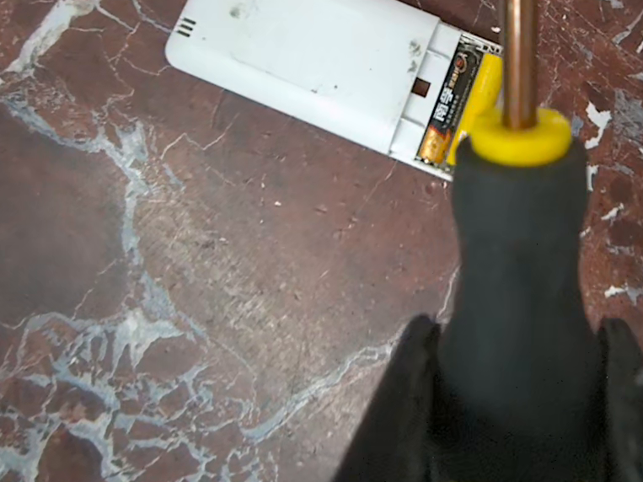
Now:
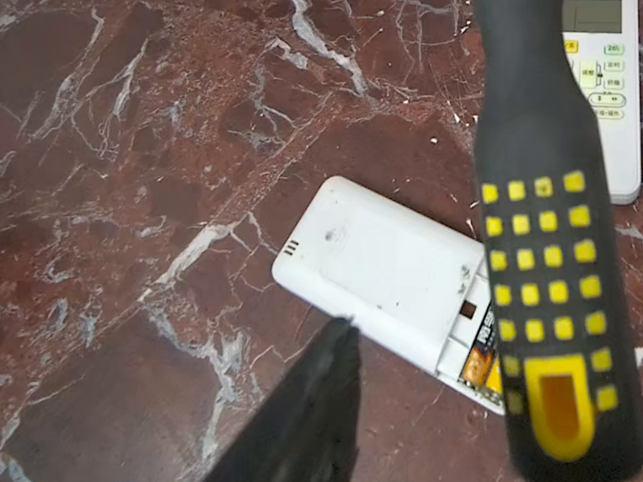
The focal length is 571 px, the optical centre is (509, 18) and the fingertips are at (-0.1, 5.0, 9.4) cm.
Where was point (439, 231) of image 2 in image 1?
[376, 1]
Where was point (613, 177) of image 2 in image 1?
out of view
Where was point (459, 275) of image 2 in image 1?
[408, 52]
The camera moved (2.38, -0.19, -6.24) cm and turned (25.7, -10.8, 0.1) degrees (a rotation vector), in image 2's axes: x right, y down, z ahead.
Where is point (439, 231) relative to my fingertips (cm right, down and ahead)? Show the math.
In image 1: (376, 1)
Lens distortion: small
With the camera's turn undone = (376, 1) rotated by (-25.7, 10.8, -0.1) degrees = (481, 270)
Shift in x = 481 - 439 = 42 px
Pixels from centre = 481 - 509 = -28 px
Depth = (focal length * move right - pixels from centre * move ahead) / shift = (571 * 2.38 - (-28) * (-6.24)) / 42 = (1358.98 - 174.72) / 42 = 1184.26 / 42 = 28.2 cm
Right of the camera ≈ -3.5 cm
Down from the camera ≈ 9.8 cm
Offset = (right, down, depth) - fingertips = (-3.5, 9.8, 28.2) - (-0.1, 5.0, 9.4) = (-3.4, 4.8, 18.8) cm
Would the fingertips close on that exact spot? no
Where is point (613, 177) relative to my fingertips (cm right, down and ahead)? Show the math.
In image 1: out of view, so can't triangulate
Estimated depth ≈ 27.5 cm
Right of the camera ≈ 5.0 cm
Down from the camera ≈ 7.2 cm
Offset = (right, down, depth) - fingertips = (5.0, 7.2, 27.5) - (-0.1, 5.0, 9.4) = (5.1, 2.2, 18.1) cm
Would the fingertips close on that exact spot? no
